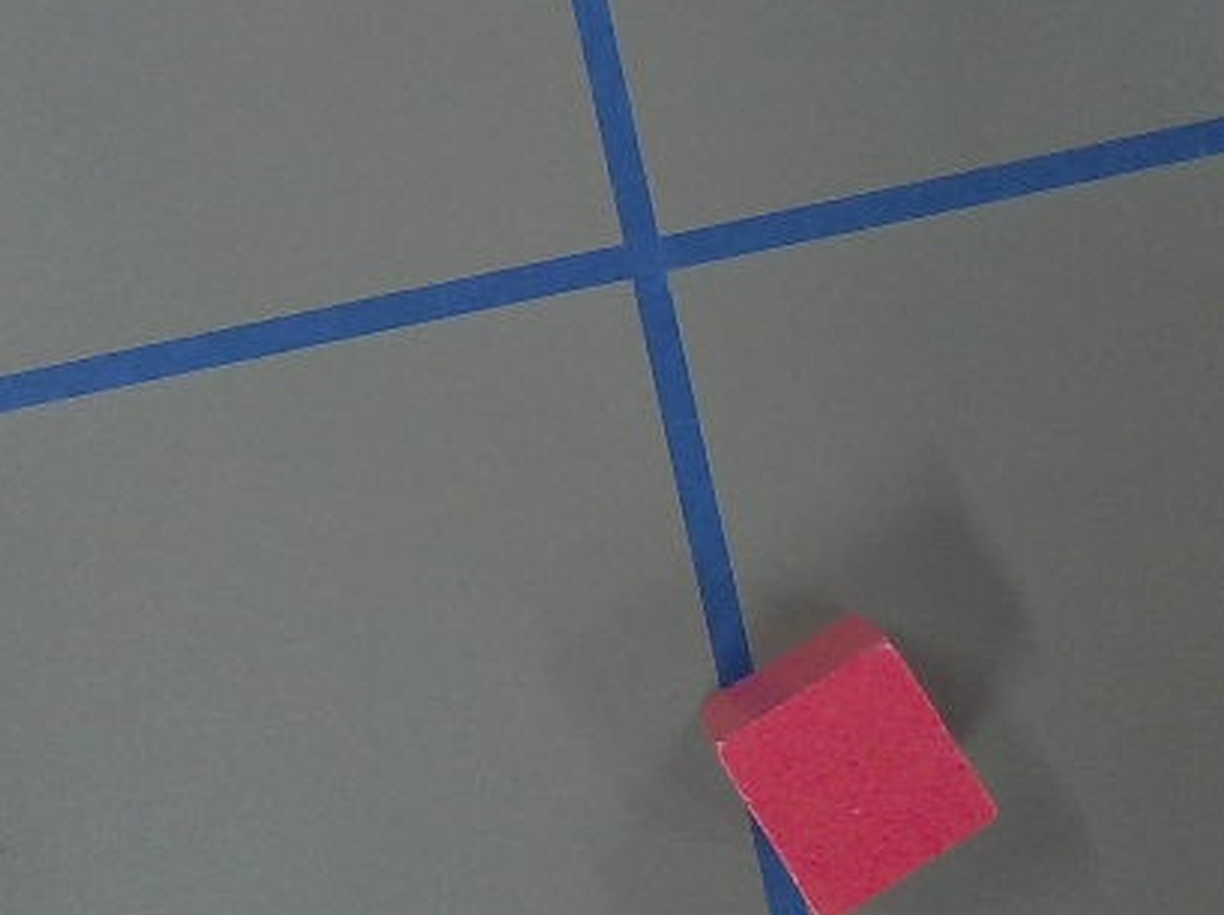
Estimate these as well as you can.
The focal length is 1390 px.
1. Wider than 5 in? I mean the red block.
no
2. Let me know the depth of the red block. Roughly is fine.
13 in
